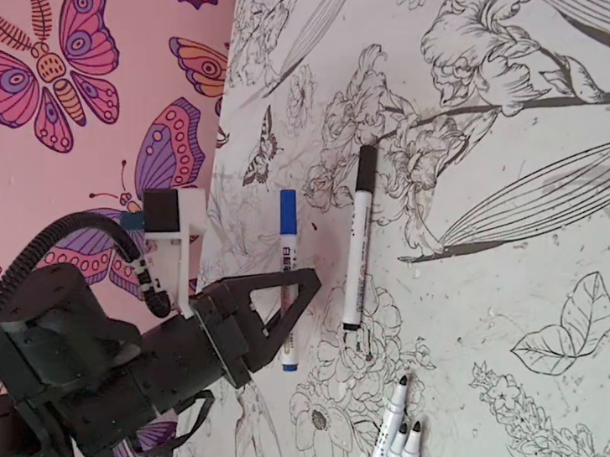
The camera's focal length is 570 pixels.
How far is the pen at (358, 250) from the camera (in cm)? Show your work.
Physical size ≈ 13.8 cm
Edges: (350, 329), (369, 144)
Size in the image = √((369 - 350)² + (329 - 144)²) = 186 px
Distance from the camera = focal length × physical size / size in the image = 570 × 13.8 / 186 = 42.3 cm
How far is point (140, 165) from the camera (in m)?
0.76
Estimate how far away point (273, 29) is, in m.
0.61
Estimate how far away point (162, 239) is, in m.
0.42
